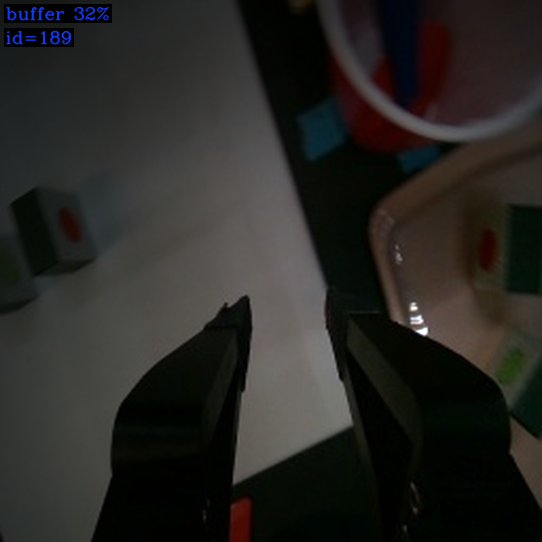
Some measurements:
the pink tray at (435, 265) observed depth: 21.7 cm
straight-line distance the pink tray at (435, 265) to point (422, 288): 1.4 cm
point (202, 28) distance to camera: 22.2 cm
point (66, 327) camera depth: 23.4 cm
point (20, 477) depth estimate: 24.2 cm
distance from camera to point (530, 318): 21.3 cm
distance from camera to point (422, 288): 21.8 cm
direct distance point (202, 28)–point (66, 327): 18.2 cm
